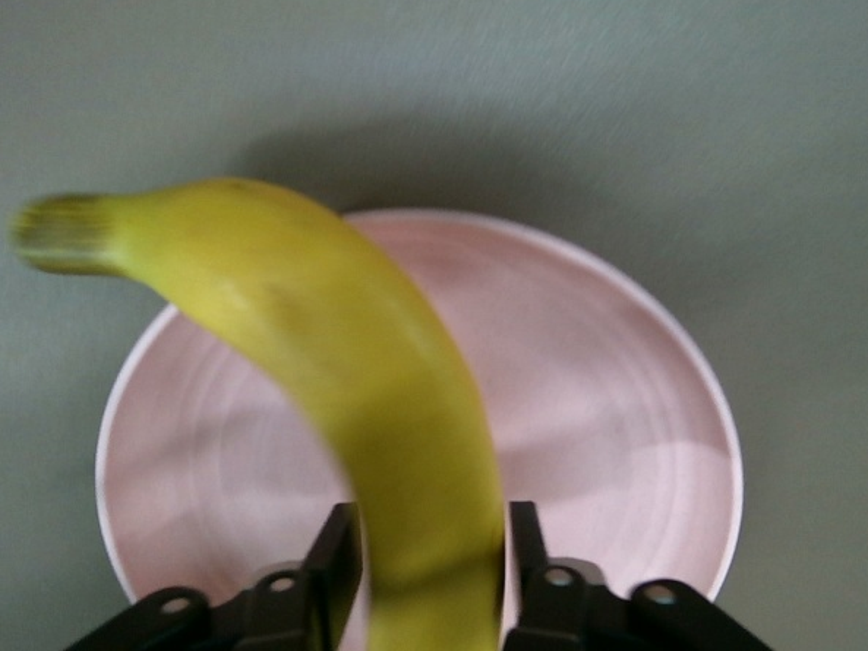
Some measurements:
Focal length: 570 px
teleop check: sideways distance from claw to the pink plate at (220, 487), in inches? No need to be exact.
3 inches to the left
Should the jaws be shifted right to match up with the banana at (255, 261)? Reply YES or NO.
NO
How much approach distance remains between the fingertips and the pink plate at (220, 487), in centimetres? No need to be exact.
approx. 3 centimetres
